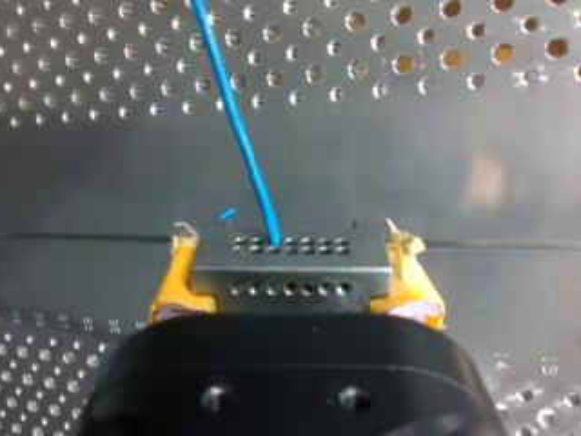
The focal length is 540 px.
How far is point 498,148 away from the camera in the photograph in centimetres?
23.1

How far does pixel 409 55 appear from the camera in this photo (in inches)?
9.29

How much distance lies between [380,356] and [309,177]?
0.19m

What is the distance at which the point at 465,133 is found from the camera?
234 mm

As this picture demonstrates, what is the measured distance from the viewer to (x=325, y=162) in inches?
10.25

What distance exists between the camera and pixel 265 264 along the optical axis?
0.391 ft

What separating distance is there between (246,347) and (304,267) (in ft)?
0.13

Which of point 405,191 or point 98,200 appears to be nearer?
point 405,191

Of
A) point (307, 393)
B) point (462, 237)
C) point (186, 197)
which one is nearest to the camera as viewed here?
point (307, 393)

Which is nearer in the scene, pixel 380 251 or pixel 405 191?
pixel 380 251

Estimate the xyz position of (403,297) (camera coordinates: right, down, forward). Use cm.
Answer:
(2.5, 1.7, 11.9)

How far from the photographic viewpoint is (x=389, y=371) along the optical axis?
76 millimetres

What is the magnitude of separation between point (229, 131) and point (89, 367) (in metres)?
0.18

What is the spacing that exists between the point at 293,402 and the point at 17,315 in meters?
0.34

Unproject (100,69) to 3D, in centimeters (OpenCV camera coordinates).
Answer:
(-10.3, -8.0, 29.6)

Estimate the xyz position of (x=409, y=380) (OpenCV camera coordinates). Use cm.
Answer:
(1.6, 2.2, 7.5)

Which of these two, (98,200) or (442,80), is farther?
(98,200)

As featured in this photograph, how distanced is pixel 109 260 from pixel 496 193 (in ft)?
0.71

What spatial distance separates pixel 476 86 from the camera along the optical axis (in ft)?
0.75

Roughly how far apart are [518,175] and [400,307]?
0.14 metres

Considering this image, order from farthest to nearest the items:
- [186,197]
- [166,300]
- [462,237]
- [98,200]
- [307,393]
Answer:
[98,200]
[186,197]
[462,237]
[166,300]
[307,393]

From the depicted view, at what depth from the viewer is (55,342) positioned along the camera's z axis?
35.4 centimetres

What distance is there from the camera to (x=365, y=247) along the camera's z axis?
0.12 meters
